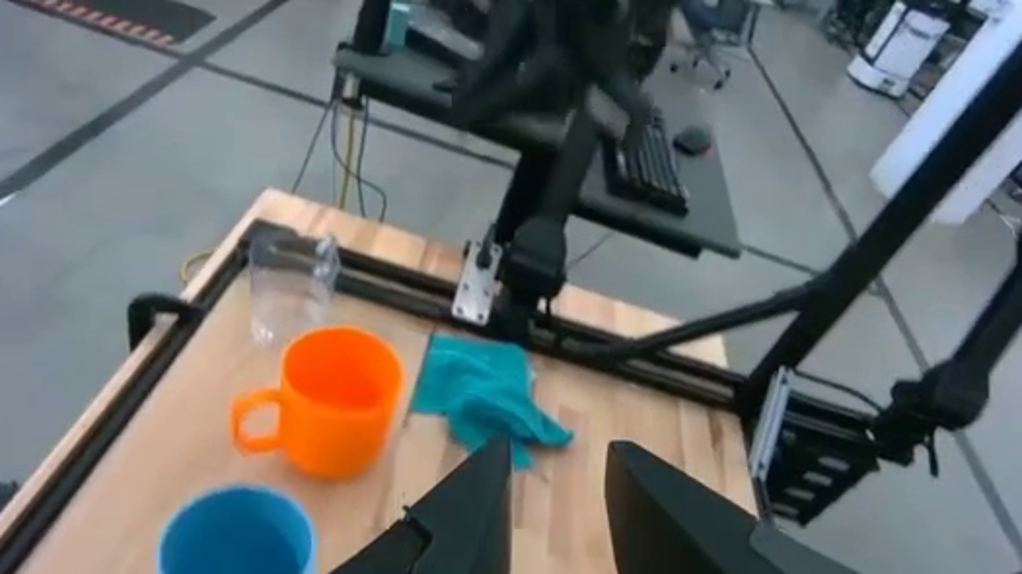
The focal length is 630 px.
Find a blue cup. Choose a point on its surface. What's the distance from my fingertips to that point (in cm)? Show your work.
Where the fingertips would meet: pixel (562, 466), depth ~ 11.0 cm
Blue cup: pixel (236, 541), depth ~ 37.3 cm
Forward = object depth - fingertip depth = 37.3 - 11.0 = 26.3 cm
Right of the fingertips ~ -16.9 cm
Down from the fingertips ~ 9.1 cm
Distance = sqrt(forward**2 + right**2 + down**2) = sqrt(26.3**2 + (-16.9)**2 + 9.1**2) = 32.6 cm
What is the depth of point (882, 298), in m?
3.090
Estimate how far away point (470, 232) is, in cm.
243.4
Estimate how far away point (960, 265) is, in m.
3.690
